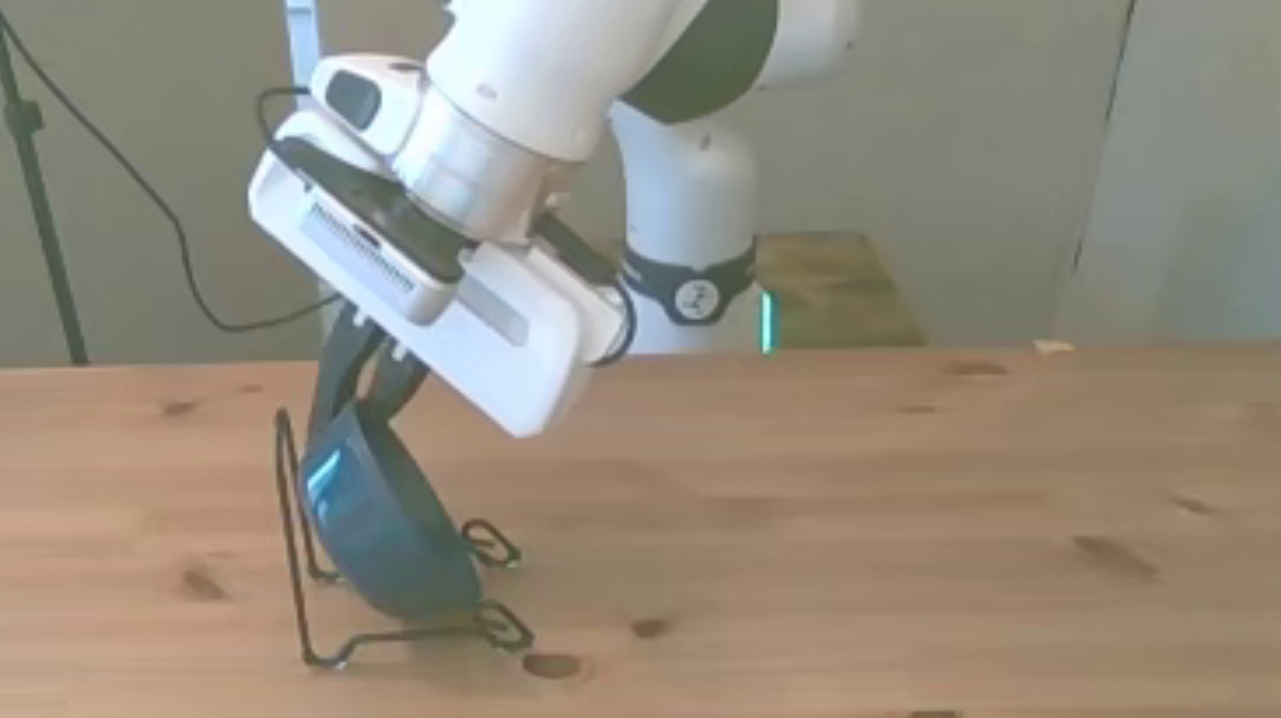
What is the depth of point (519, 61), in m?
0.58
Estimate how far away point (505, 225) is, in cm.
62.7
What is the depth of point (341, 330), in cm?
70.4
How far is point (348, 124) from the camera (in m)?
0.64
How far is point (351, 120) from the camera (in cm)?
64.2
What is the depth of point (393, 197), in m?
0.65
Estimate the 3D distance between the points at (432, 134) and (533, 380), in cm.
12.2
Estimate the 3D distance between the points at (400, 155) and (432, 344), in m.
0.09
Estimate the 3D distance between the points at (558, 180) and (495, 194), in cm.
3.1
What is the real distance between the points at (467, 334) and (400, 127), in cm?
10.2
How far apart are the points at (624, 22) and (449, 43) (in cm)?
8.2
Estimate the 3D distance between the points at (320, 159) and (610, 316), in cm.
16.8
